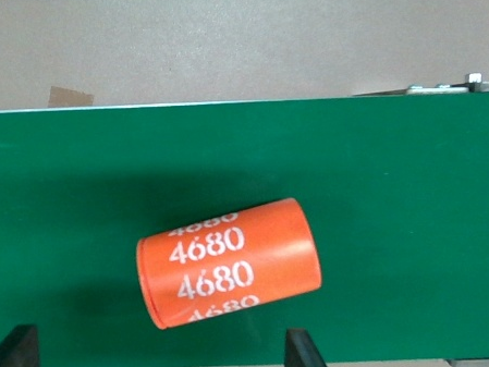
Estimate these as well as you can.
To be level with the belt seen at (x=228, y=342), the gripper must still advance 65 mm.
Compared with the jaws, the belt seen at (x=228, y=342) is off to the right.
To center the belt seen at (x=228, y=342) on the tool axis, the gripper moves 31 mm to the right and 35 mm down.
